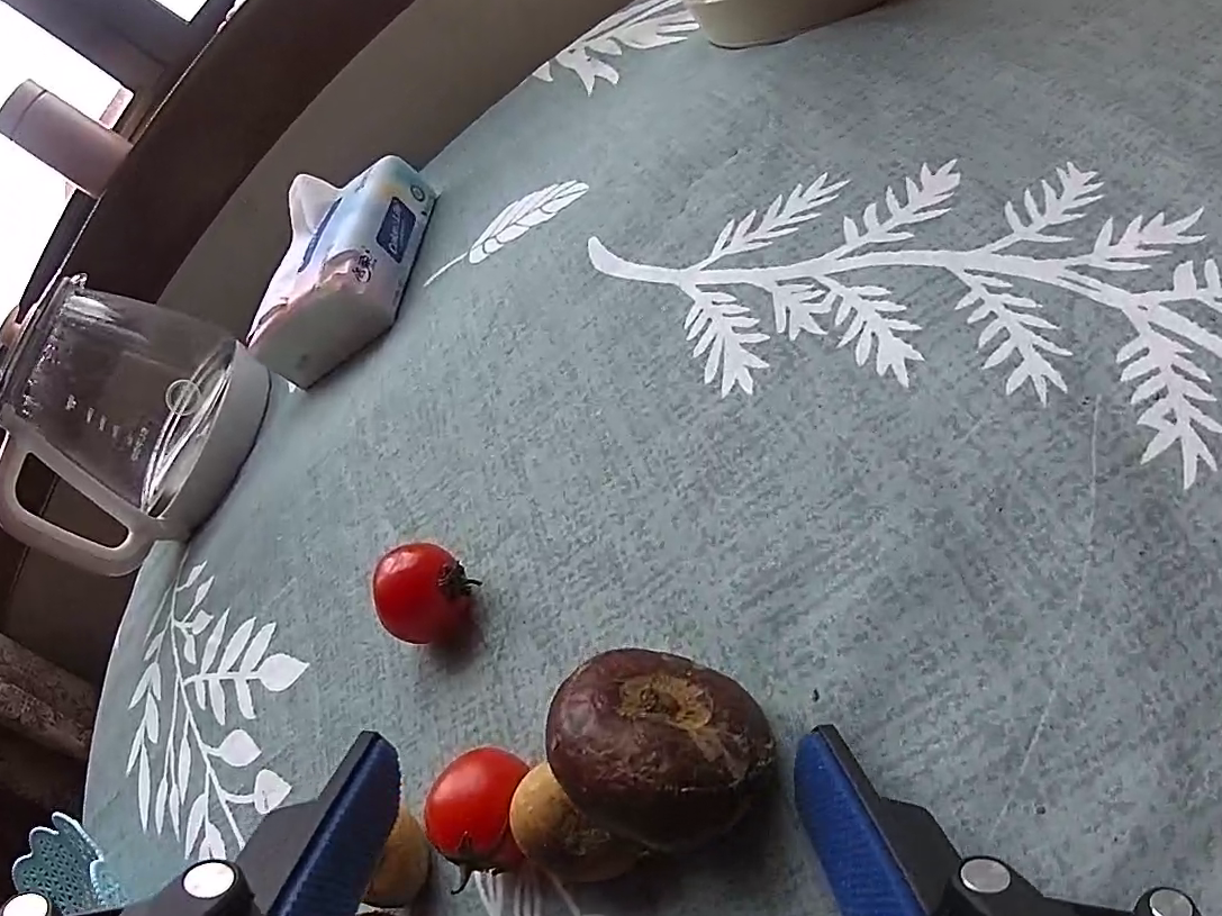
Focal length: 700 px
What gripper opening do I need for the red cherry tomato at column 418, row 580? About 1.1 in
closer to camera: the red cherry tomato at column 418, row 580 or the dark brown wrinkled fruit at column 661, row 747? The dark brown wrinkled fruit
Straight-line distance, the white handle at column 30, row 529 to the small tan fruit at column 549, row 828? About 16.7 in
quick check: the small tan fruit at column 549, row 828 or the white handle closer to cam? The small tan fruit
